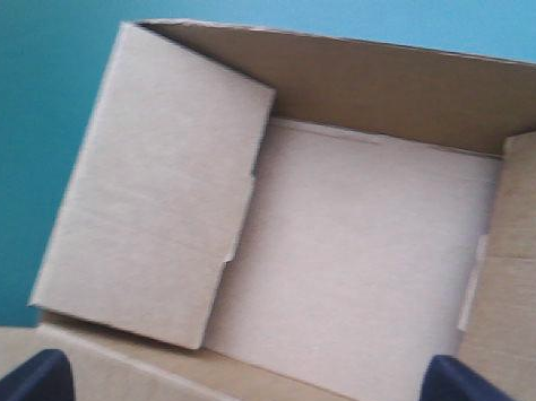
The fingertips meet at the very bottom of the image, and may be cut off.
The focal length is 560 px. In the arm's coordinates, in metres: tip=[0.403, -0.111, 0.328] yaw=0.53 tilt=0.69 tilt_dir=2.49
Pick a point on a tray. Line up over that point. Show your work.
Tray: pixel (356, 295)
Spot straight below the gripper: (354, 397)
Gap right in the picture ≈ 0.003 m
Gap up in the picture ≈ 0.065 m
Picture right, in the arm's axes = (cos(yaw), sin(yaw)) = (cos(0.53), sin(0.53)) = (0.863, 0.506)
Picture up, in the arm's axes = (-sin(yaw), cos(yaw)) = (-0.506, 0.863)
Move = gap right × picture right + gap up × picture up = 0.003 × (0.863, 0.506) + 0.065 × (-0.506, 0.863) = (-0.030, 0.058) m
Target = tip + move = (0.403, -0.111) + (-0.030, 0.058) = (0.373, -0.053) m
Distance to move = √((-0.030)² + 0.058²) = 0.065 m
Lined up before moving (within 0.02 m)? 0.065 ≥ 0.02, so no
